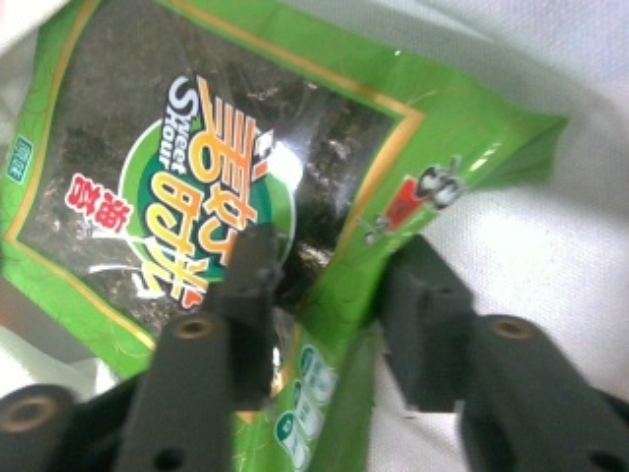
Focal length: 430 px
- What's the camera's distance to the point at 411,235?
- 3 inches
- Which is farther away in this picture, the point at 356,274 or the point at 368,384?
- The point at 368,384
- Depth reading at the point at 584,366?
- 4 inches
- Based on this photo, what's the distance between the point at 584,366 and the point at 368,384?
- 2 inches
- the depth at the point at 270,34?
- 4 inches
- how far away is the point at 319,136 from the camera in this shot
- 4 inches
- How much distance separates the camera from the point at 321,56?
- 4 inches
